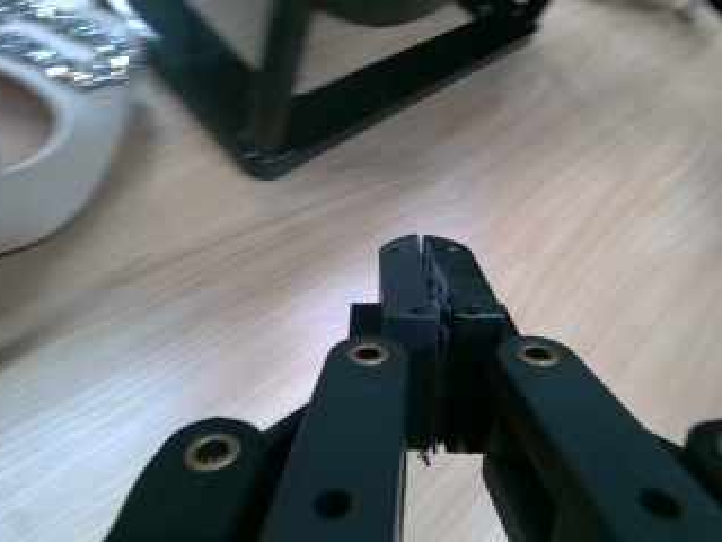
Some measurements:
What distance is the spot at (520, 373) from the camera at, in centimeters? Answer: The camera is 6.9 cm from the spot at (520, 373).
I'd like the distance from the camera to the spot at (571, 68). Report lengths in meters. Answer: That's 0.365 m.
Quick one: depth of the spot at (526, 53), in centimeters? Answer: Roughly 35.5 cm.
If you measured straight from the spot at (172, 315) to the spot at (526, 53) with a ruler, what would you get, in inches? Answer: That's roughly 12.2 in.
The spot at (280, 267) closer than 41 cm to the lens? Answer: yep
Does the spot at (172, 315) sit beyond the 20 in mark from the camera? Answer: nope
